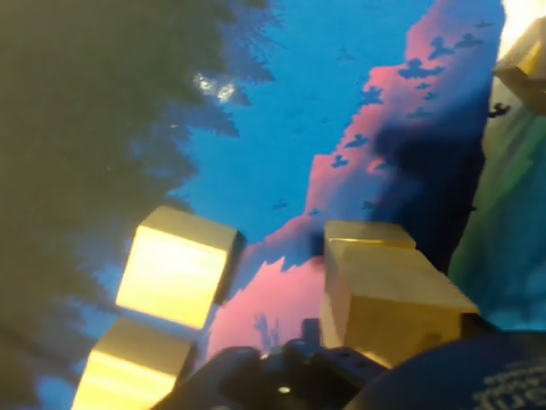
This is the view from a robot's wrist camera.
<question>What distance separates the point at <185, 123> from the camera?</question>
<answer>The depth is 0.384 meters.</answer>
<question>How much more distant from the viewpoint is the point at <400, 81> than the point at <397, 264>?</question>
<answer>It's 0.086 meters farther away.</answer>
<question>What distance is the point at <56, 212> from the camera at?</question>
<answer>Maybe 0.400 meters.</answer>
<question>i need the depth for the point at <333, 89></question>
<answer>It's roughly 0.377 meters from the lens.</answer>
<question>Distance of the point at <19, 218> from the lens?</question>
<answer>The point at <19, 218> sits about 0.401 meters away.</answer>
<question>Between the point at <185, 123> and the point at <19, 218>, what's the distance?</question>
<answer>Best guess: 0.145 meters.</answer>
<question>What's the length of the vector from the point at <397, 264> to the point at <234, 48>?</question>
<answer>Somewhere around 0.196 meters.</answer>
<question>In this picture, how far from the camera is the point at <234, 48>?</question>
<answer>The depth is 0.373 meters.</answer>
